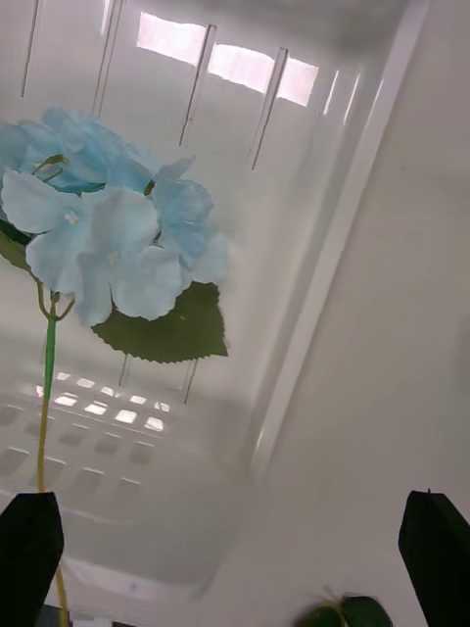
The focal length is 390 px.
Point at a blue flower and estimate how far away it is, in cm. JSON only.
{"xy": [121, 253], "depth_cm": 19.1}
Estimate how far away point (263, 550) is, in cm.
33.0
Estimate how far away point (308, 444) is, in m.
0.308
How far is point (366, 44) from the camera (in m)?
0.241
